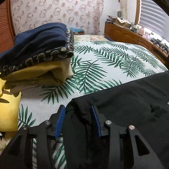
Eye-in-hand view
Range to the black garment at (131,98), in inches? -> 5.5
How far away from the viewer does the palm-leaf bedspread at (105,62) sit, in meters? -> 0.221
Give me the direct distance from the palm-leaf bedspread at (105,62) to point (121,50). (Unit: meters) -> 0.147
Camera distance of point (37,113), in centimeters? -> 11.4
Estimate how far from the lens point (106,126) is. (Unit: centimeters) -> 7.0
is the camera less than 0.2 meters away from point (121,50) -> No
